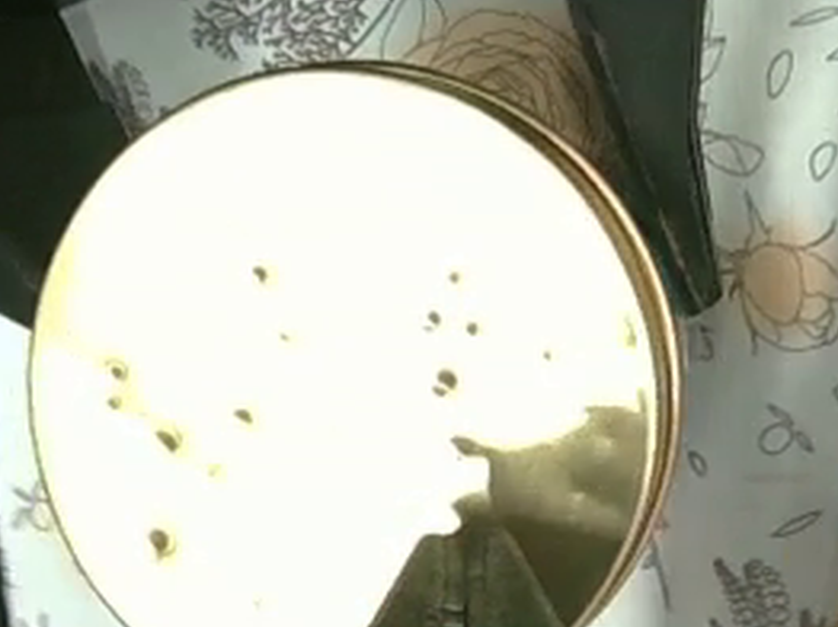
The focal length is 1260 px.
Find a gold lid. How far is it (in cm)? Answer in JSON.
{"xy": [350, 308], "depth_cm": 14.9}
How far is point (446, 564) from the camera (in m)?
0.131
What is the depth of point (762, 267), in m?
0.199
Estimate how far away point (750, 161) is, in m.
0.197
